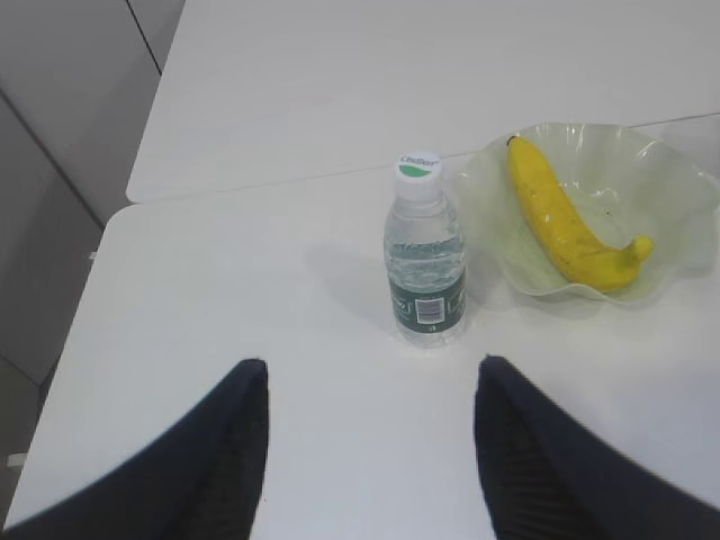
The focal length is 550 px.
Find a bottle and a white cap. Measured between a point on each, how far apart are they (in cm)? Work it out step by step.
Bottle: pixel (423, 239), depth ≈ 36.7 cm
White cap: pixel (419, 169), depth ≈ 33.6 cm
Gap in the image plane ≈ 4.2 cm
Depth gap = 36.7 - 33.6 = 3.1 cm
Distance = sqrt(gap in the image plane^2 + depth gap^2) = sqrt(4.2^2 + 3.1^2) = 5.2 cm
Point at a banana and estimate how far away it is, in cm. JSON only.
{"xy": [583, 259], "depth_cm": 44.3}
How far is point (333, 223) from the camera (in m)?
0.564
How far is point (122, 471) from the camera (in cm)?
7.6
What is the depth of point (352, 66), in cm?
75.2
